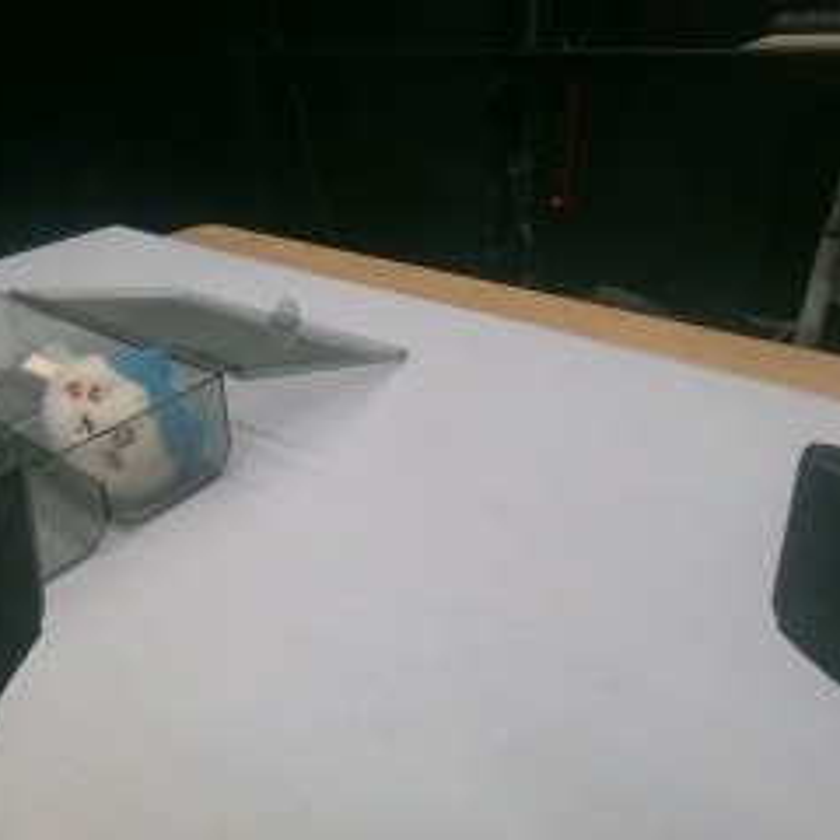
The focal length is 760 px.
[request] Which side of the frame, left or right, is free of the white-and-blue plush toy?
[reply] right
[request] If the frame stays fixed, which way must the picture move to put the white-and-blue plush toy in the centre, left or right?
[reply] right
